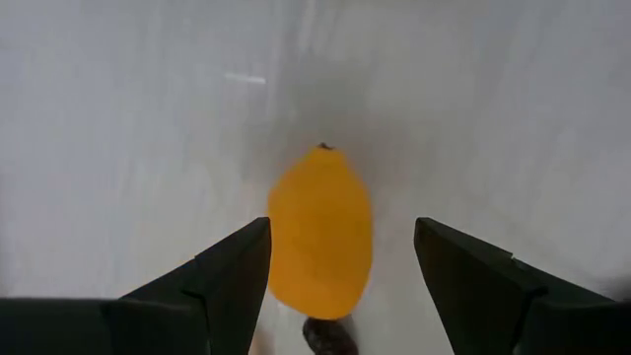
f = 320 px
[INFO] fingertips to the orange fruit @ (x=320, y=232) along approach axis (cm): 0.8
